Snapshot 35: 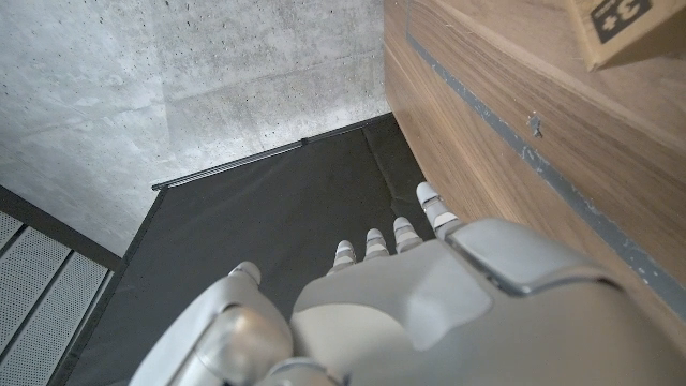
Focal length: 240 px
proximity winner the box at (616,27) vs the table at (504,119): The box
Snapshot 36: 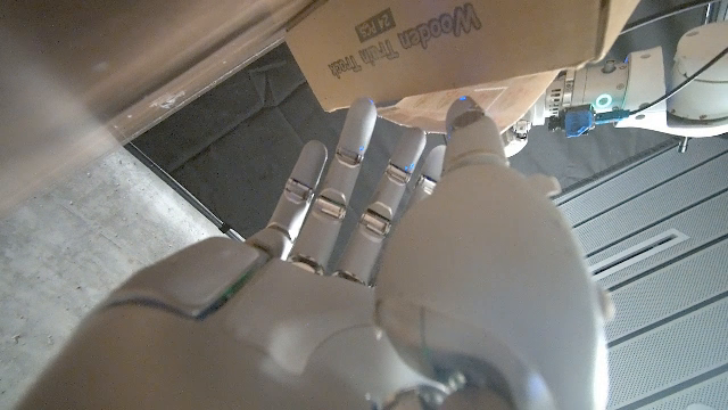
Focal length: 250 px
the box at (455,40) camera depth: 12.1 centimeters
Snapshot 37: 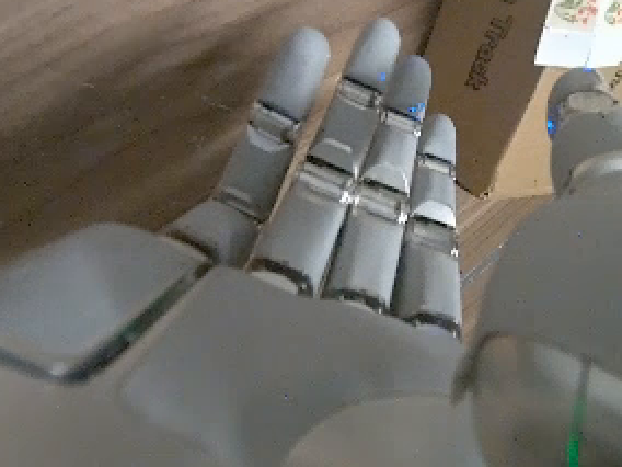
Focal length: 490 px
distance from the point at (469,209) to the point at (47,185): 28.2 centimeters
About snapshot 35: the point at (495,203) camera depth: 33.7 centimeters
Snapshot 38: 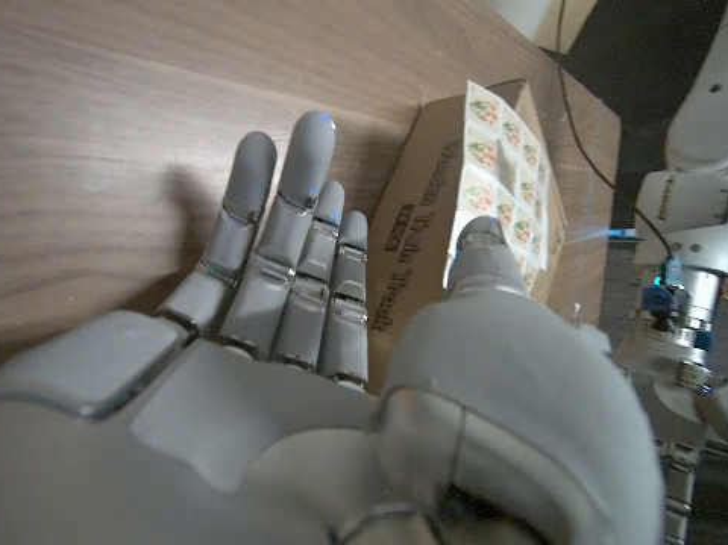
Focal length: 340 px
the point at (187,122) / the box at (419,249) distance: 12.4 centimeters
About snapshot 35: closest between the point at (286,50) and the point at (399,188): The point at (399,188)
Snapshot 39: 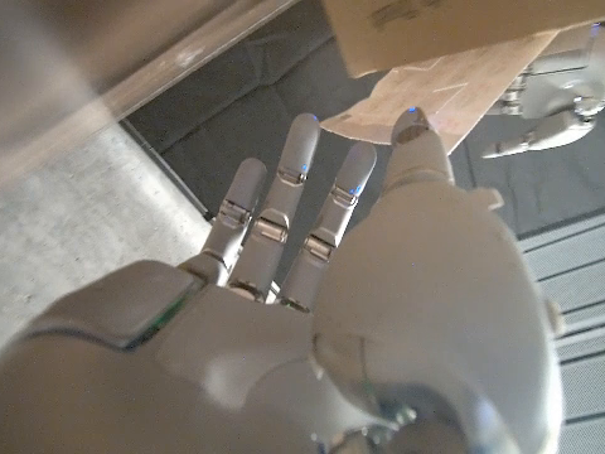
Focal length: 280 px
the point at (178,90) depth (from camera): 68.9 centimeters
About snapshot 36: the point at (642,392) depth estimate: 104.8 centimeters
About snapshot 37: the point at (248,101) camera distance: 21.0 centimeters
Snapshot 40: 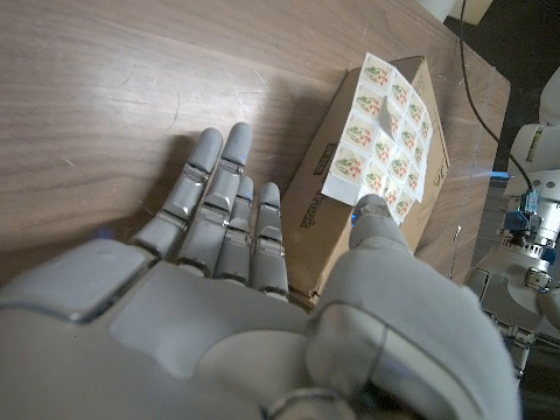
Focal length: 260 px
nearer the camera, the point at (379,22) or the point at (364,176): The point at (364,176)
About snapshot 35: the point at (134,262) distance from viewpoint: 65.2 centimeters
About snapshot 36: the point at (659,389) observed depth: 103.4 centimeters
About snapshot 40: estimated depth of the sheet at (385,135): 19.5 centimeters
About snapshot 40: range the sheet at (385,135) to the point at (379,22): 16.9 centimeters
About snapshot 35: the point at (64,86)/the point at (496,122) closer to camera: The point at (496,122)
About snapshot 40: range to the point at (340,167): 17.9 centimeters
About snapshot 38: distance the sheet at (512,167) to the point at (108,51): 18.9 centimeters
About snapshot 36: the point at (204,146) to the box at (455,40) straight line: 76.1 centimeters
